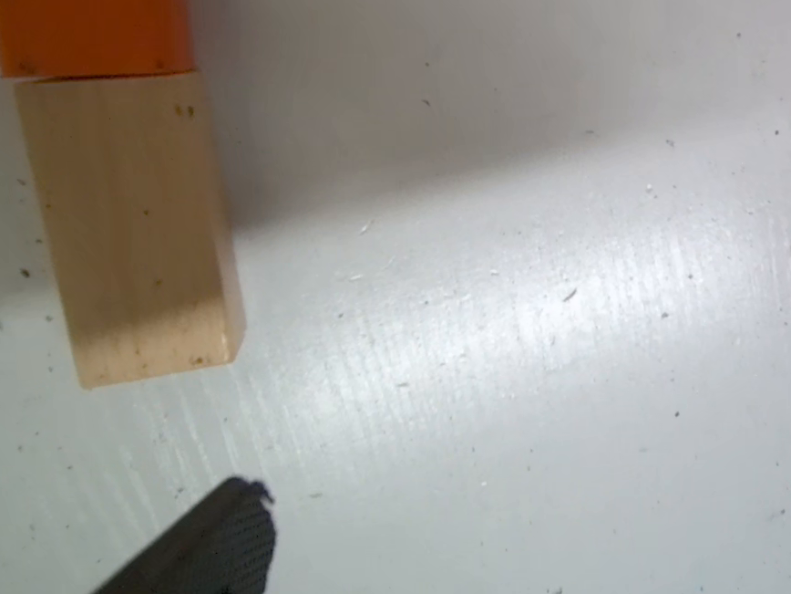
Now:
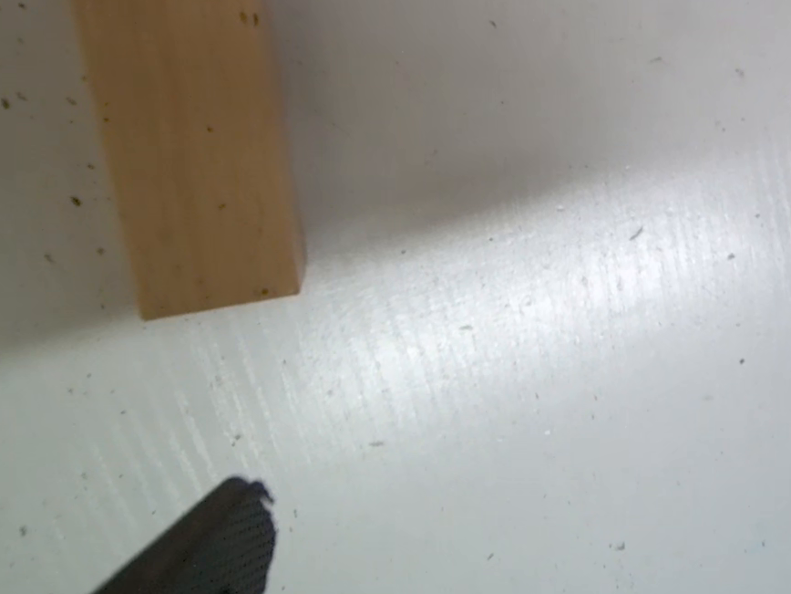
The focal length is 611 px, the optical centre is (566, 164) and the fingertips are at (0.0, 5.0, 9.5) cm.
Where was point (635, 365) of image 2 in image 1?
[570, 418]
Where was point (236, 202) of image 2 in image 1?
[171, 279]
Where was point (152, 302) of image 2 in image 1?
[92, 372]
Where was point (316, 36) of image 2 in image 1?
[255, 118]
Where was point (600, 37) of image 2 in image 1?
[532, 113]
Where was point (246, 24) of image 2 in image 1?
[181, 116]
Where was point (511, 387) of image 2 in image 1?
[447, 441]
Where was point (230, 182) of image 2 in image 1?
[165, 262]
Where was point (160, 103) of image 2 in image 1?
[99, 191]
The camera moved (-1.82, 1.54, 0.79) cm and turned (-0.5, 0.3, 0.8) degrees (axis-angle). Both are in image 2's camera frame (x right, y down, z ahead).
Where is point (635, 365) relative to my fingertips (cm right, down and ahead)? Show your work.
Match in image 1: (570, 418)
Lens distortion: small
Corrected for the turn = (570, 418) rotated by (0.5, -0.3, -0.8) degrees = (570, 412)
Disparity in x = 570 - 635 = -65 px
Pixels from centre = 570 - 566 = 4 px
Depth = (focal length * move right - pixels from centre * move ahead) / disparity = (611 * (-1.82) - 4 * 0.79) / (-65) = (-1112.02 - 3.16) / (-65) = -1115.18 / (-65) = 17.2 cm
Right of the camera ~ 1.9 cm
Down from the camera ~ 5.3 cm
From the fingertips = (right, down, depth) - fingertips = (1.9, 5.3, 17.2) - (0.0, 5.0, 9.5) = (1.9, 0.3, 7.7) cm
Between the fingers? no
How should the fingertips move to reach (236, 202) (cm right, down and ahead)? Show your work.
Match in image 1: (171, 279)
Lens distortion: small
Corrected for the turn = (171, 279) rotated by (0.5, -0.3, -0.8) degrees = (169, 279)
Disparity in y = 279 - 202 = 77 px
Pixels from centre = 279 - 164 = 115 px
Depth = (focal length * move down - pixels from centre * move ahead) / disparity = (611 * 1.54 - 115 * 0.79) / 77 = (940.94 - 90.85) / 77 = 850.09 / 77 = 11.0 cm
Right of the camera = (x - centre x) * depth / focal length = (236 - 566) * 11.0 / 611 = -5.9 cm
Down from the camera = (y - centre y) * depth / focal length = (202 - 164) * 11.0 / 611 = 0.7 cm
From the fingertips = (right, down, depth) - fingertips = (-5.9, 0.7, 11.0) - (0.0, 5.0, 9.5) = (-5.9, -4.3, 1.5) cm
Between the fingers? no
